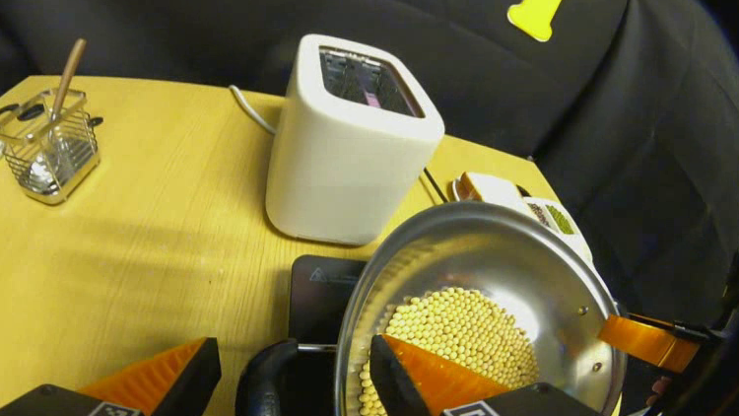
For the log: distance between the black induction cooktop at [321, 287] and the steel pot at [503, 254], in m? ~0.155 meters
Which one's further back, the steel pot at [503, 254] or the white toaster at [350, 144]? The steel pot
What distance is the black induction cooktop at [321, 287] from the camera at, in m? ~0.229 meters
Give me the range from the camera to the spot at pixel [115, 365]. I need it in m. ~0.154 meters
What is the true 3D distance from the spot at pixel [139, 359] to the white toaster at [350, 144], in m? ~0.247 meters
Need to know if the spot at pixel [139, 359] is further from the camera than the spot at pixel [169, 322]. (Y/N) N
